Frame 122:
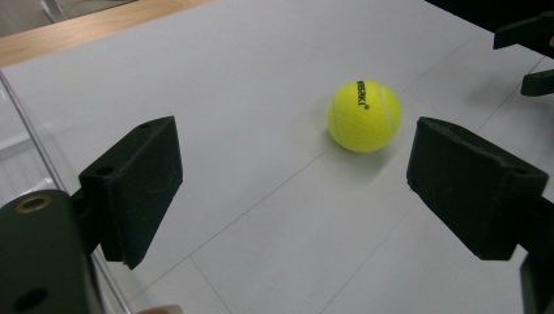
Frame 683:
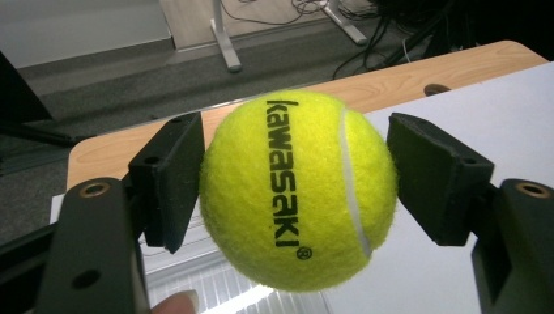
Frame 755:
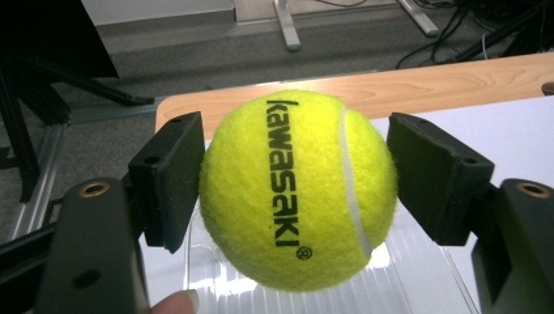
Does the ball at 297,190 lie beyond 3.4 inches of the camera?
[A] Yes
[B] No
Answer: B
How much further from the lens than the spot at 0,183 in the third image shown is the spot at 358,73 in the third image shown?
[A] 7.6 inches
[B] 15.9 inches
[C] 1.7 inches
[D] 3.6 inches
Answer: B
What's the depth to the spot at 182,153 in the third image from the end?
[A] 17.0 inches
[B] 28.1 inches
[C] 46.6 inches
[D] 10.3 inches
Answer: D
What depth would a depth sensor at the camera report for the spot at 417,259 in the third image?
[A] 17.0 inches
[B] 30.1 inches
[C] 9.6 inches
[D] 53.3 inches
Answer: C
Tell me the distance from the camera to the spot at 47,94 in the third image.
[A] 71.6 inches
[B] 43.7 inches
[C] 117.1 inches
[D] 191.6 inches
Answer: B
